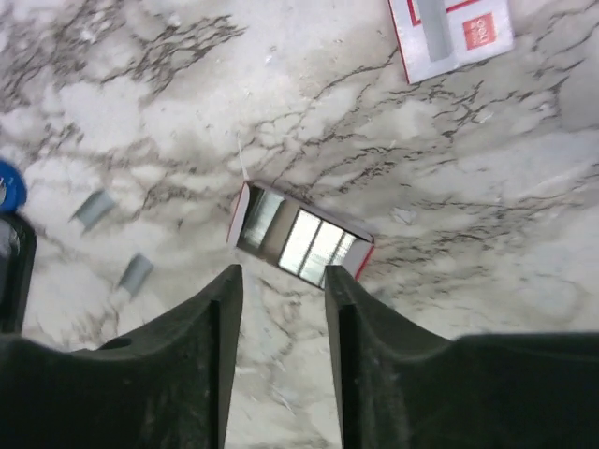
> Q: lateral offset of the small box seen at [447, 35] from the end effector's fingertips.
right 6.3 cm
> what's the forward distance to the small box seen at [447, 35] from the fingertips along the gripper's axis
~6.2 cm
